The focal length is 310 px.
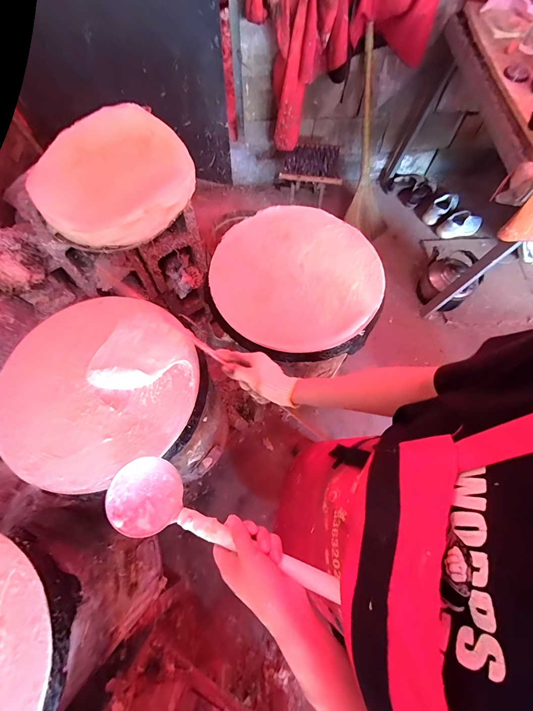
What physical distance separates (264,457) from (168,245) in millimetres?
929

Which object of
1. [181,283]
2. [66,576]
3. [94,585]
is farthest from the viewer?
[181,283]

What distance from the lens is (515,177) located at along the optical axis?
905mm

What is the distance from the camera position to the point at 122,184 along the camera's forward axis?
0.75m

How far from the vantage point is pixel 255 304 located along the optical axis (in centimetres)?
65.7

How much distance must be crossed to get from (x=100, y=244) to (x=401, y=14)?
1410 mm

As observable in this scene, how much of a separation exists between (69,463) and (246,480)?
2.973ft

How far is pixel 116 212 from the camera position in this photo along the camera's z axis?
72.0 centimetres

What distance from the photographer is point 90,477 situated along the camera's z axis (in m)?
0.53

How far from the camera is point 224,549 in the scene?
1.217 feet

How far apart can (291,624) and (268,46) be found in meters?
1.86

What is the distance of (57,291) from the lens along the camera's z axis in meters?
0.93

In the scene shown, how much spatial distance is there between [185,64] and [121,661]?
217.8 cm

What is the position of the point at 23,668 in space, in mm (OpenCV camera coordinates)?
(-336, 432, 429)

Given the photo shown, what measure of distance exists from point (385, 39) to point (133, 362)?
165.9 centimetres

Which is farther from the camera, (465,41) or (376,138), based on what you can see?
(376,138)

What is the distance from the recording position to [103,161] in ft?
2.52

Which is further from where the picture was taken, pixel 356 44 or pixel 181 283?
pixel 356 44

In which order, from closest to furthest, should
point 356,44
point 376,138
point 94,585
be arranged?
point 94,585 < point 356,44 < point 376,138

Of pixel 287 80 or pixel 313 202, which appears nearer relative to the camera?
pixel 287 80

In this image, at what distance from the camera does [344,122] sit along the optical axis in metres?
1.64

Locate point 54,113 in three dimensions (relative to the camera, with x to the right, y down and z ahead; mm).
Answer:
(-936, -1070, 1373)

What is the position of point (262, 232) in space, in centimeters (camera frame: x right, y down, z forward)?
(-0.9, -28.9, 73.0)
